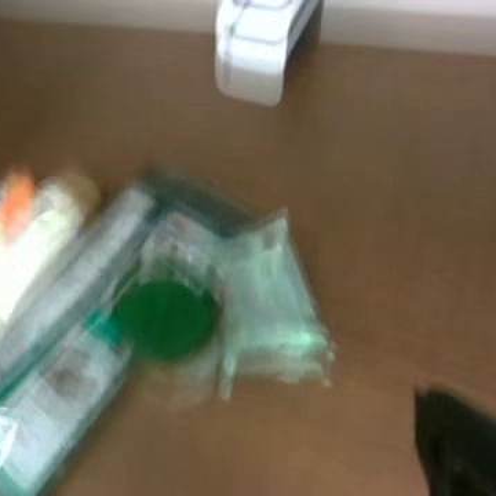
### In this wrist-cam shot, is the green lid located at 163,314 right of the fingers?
nope

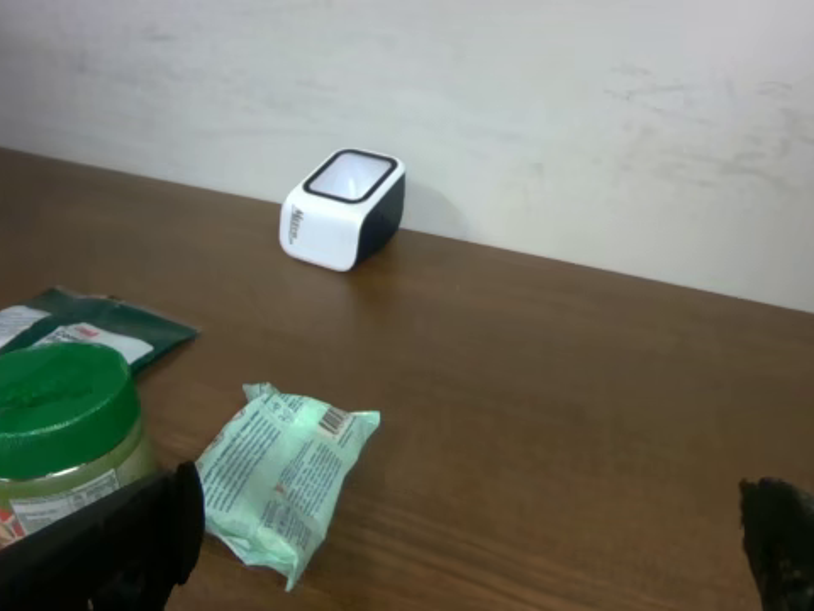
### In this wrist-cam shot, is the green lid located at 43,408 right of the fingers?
nope

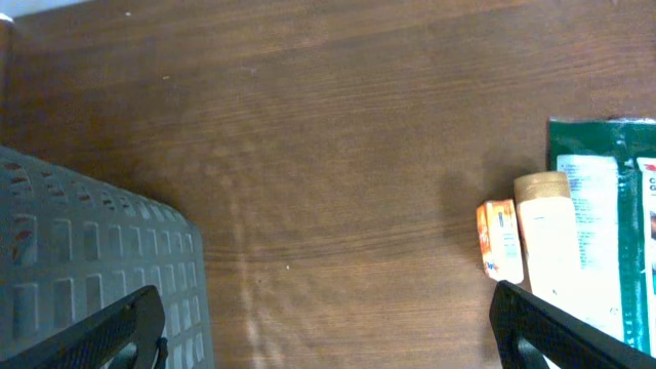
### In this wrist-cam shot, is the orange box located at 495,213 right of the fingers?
yep

